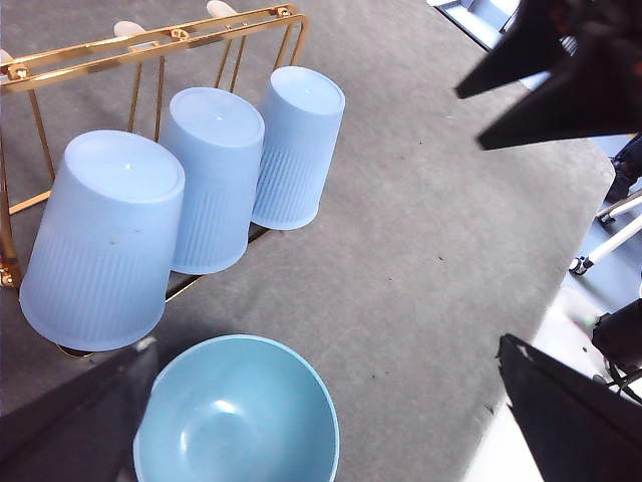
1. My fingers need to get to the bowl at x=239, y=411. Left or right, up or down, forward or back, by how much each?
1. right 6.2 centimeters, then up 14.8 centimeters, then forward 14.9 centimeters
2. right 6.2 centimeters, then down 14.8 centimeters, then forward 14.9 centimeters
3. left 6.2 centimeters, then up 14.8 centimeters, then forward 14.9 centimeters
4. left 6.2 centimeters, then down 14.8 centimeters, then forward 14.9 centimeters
4.
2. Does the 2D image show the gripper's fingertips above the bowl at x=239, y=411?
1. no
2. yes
2.
